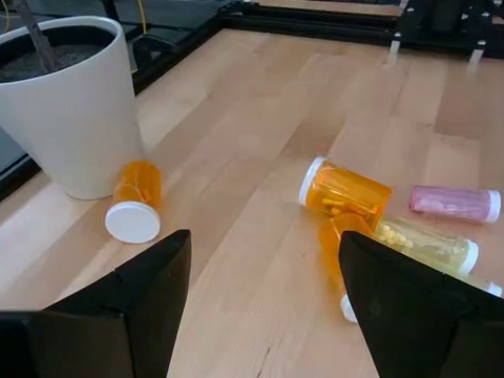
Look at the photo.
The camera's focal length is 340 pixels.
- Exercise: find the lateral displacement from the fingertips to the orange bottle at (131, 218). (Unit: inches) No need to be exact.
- left 4 in
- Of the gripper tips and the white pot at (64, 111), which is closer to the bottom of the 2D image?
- the gripper tips
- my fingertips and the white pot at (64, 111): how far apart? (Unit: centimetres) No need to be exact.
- ~23 cm
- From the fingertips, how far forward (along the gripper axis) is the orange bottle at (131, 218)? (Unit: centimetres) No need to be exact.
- ~16 cm
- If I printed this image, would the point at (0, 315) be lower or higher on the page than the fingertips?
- lower
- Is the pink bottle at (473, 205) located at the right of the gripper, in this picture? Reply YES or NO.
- YES
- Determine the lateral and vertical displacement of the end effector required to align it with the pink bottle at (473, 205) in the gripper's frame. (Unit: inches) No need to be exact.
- right 7 in, down 2 in
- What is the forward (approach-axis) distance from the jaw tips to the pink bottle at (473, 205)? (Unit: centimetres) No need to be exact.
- ~16 cm
